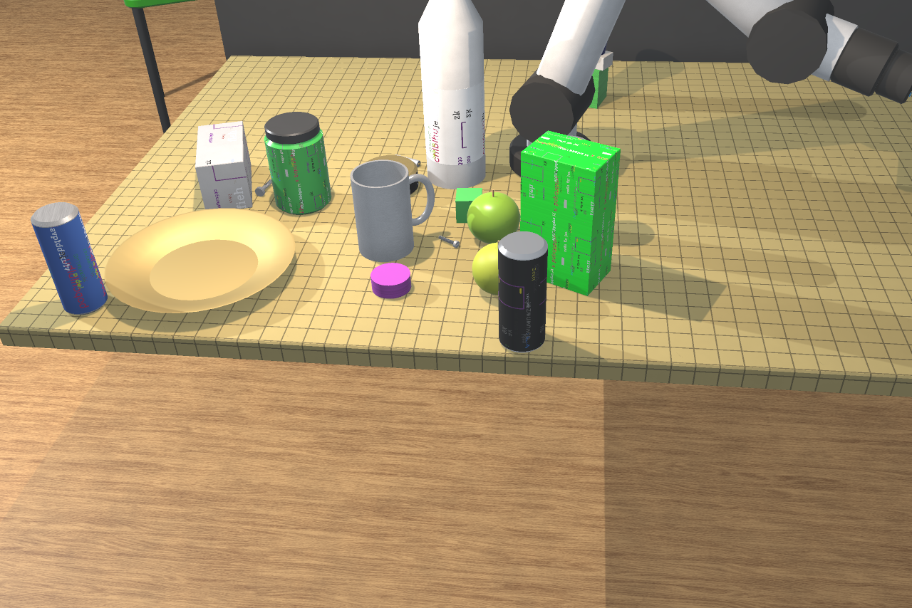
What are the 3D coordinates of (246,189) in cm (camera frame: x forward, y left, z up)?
(126.9, 30.0, 16.3)

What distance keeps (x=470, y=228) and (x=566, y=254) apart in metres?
0.16

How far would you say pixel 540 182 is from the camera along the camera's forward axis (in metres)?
1.03

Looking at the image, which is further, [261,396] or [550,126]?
[261,396]

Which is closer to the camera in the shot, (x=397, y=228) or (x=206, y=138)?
(x=397, y=228)

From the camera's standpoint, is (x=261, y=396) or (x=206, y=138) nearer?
(x=206, y=138)

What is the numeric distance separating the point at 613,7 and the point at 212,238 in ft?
2.02

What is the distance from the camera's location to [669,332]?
1.02 metres

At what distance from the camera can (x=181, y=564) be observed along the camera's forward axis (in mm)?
1521

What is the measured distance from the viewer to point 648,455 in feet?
5.53

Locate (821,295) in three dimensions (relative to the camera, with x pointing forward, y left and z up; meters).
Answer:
(1.072, -0.441, 0.011)

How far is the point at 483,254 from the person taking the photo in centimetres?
106.8

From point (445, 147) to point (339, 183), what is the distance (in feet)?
0.58

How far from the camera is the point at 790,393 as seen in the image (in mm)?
1806

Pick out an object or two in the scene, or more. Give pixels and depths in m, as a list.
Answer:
- mug (386, 208): 1.115 m
- cylinder (390, 280): 1.093 m

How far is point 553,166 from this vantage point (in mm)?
1011

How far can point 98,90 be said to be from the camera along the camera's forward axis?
3183 millimetres

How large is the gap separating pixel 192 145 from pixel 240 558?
0.70 meters
